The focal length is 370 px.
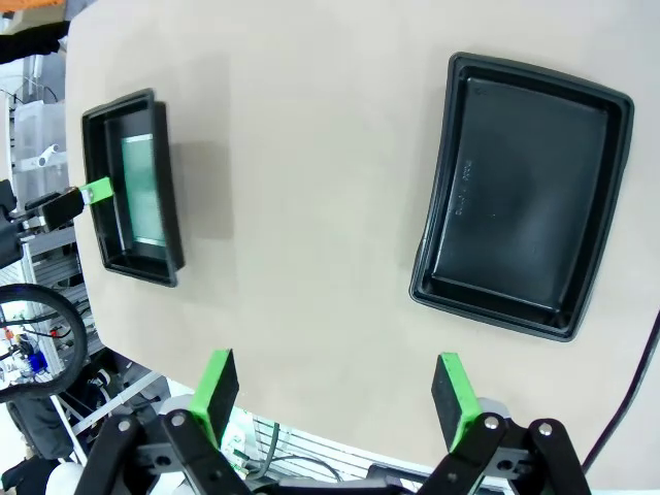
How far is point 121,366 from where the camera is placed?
214.6 centimetres

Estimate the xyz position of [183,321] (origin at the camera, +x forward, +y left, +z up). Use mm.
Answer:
(460, 195, -85)

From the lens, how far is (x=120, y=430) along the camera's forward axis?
8.5cm

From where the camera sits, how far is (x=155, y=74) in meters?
0.37

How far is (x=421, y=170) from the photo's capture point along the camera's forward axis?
284 mm

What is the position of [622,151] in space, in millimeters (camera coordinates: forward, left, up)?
(190, -202, 73)

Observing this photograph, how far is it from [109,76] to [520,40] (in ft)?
1.61

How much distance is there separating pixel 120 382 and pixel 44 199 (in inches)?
90.59

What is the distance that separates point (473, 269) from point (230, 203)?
0.805ft

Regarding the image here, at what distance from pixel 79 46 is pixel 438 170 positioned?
0.57m

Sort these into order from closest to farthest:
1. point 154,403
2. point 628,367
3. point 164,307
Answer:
point 628,367 < point 164,307 < point 154,403

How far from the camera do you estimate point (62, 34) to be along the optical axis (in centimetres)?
165.3

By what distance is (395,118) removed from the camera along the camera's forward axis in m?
0.28

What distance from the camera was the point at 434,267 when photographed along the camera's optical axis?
29.5cm

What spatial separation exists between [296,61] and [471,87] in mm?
154

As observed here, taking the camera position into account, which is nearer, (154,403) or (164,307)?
(164,307)

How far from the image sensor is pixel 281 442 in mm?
662

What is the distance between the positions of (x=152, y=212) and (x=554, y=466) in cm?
38.6

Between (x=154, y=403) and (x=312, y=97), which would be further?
(x=154, y=403)

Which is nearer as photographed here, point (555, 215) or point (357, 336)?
point (555, 215)

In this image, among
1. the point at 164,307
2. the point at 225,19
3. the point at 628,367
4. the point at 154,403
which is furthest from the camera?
the point at 154,403

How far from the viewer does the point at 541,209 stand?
25.0 centimetres

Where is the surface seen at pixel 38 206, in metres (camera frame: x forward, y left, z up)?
(0.281, 0.287, 0.050)
